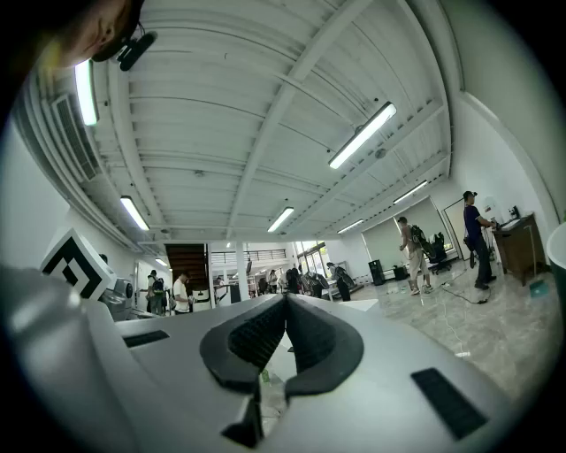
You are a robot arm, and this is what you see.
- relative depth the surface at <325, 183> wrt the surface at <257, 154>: 1.14 m
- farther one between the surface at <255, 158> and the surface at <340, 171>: the surface at <340, 171>
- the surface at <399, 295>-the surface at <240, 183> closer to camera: the surface at <240, 183>
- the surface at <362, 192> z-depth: 3.40 m
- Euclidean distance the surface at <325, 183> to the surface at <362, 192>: 1.42 m
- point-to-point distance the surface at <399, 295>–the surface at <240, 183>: 4.62 m
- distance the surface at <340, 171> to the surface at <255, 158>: 1.73 m
